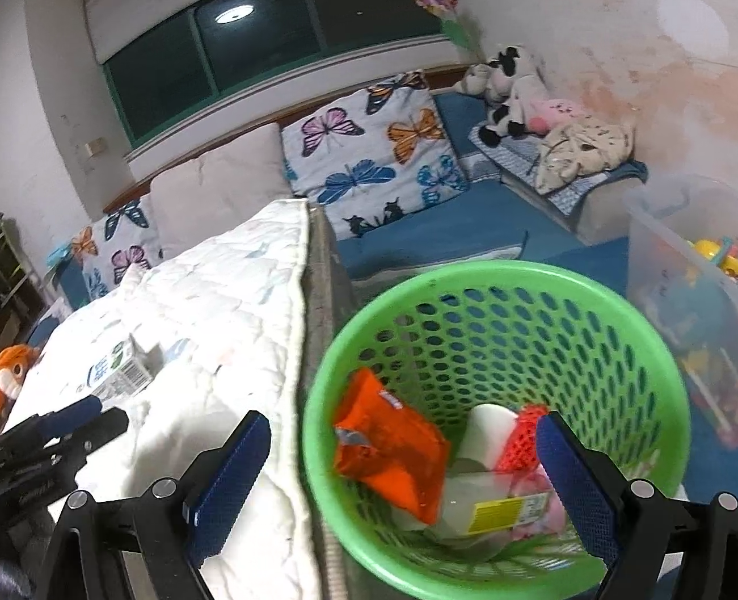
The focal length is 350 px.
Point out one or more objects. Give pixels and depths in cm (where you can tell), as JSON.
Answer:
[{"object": "white cup", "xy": [485, 435], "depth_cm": 35.5}, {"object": "red net", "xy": [522, 440]}, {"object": "green mesh basket", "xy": [514, 304]}, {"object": "yellow-labelled wrapper", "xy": [508, 511], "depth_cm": 24.6}, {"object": "orange snack bag", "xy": [395, 446], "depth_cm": 23.1}, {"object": "orange plush", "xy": [9, 372]}]

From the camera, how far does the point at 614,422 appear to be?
9.23 inches

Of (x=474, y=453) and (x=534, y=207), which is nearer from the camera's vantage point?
(x=474, y=453)

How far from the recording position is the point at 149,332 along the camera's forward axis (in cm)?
42.1

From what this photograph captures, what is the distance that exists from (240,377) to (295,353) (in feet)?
0.179

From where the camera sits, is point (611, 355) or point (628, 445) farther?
point (611, 355)

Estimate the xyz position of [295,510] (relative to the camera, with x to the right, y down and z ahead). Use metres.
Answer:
(-0.048, 0.128, 0.184)

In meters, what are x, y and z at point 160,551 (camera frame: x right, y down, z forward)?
(-0.044, 0.049, 0.047)

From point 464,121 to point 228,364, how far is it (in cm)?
122.3

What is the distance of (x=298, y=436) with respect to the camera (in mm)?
234

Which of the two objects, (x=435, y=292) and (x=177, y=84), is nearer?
(x=435, y=292)

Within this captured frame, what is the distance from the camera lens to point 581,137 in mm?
695

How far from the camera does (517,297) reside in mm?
300

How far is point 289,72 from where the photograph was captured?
5.273 feet

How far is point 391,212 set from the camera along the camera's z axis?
3.744 ft

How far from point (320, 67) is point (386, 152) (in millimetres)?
985

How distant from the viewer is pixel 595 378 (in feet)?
0.871

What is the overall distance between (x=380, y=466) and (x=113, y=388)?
30.7 centimetres
